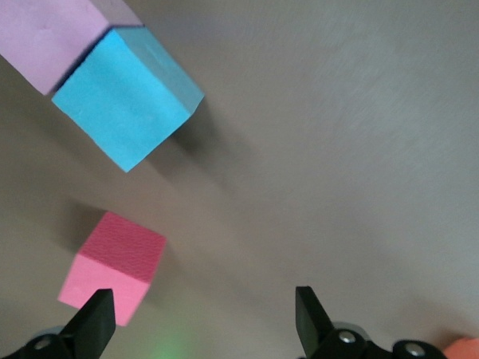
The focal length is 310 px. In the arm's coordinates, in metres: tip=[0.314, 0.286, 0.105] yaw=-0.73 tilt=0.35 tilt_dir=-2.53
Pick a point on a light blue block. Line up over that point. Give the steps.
Light blue block: at (129, 95)
Spot straight below the gripper: (222, 190)
Error right in the image ≈ -0.046 m
Error up in the image ≈ 0.092 m
Image right, in the arm's axes = (cos(yaw), sin(yaw)) = (cos(-0.73), sin(-0.73)) = (0.745, -0.667)
Image up, in the arm's axes = (-sin(yaw), cos(yaw)) = (0.667, 0.745)
Move = error right × image right + error up × image up = -0.046 × (0.745, -0.667) + 0.092 × (0.667, 0.745) = (0.027, 0.099) m
Target = tip + move = (0.314, 0.286) + (0.027, 0.099) = (0.341, 0.385) m
Length of the move = √(0.027² + 0.099²) = 0.103 m
Already lined up (within 0.02 m)? 0.103 ≥ 0.02, so no
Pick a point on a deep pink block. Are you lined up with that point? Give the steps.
Deep pink block: at (118, 258)
Spot straight below the gripper: (222, 190)
Error right in the image ≈ -0.078 m
Error up in the image ≈ -0.036 m
Image right, in the arm's axes = (cos(yaw), sin(yaw)) = (cos(-0.73), sin(-0.73)) = (0.745, -0.667)
Image up, in the arm's axes = (-sin(yaw), cos(yaw)) = (0.667, 0.745)
Move = error right × image right + error up × image up = -0.078 × (0.745, -0.667) + (-0.036) × (0.667, 0.745) = (-0.082, 0.025) m
Target = tip + move = (0.314, 0.286) + (-0.082, 0.025) = (0.232, 0.311) m
Length of the move = √((-0.082)² + 0.025²) = 0.086 m
Lined up (within 0.02 m)? 0.086 ≥ 0.02, so no
